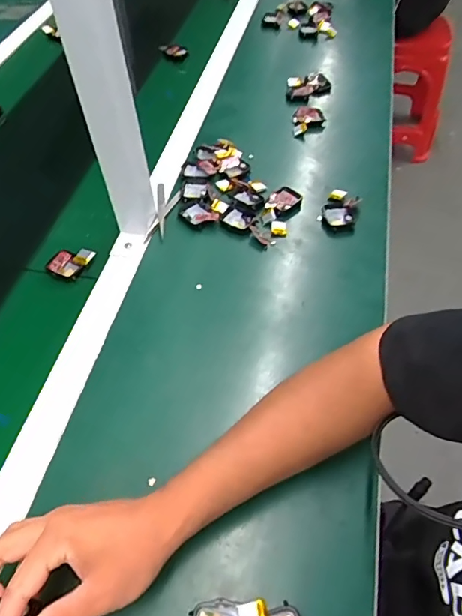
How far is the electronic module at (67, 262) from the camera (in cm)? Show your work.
Endpoints: (45, 269), (96, 253)
Physical span: about 6.6 cm
Span in pixels = sqrt((96 - 45)^2 + (269 - 253)^2) = 53 px
Focal length: about 470 px
Distance from the camera = focal length * physical span / span in pixels = 470 * 6.6 / 53 = 58.5 cm
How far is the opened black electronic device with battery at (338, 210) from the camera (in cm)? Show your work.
Endpoints: (338, 189), (338, 230)
Physical span: about 5.4 cm
Span in pixels = 230 - 189 = 41 px
Distance from the camera = focal length * physical span / span in pixels = 470 * 5.4 / 41 = 61.9 cm
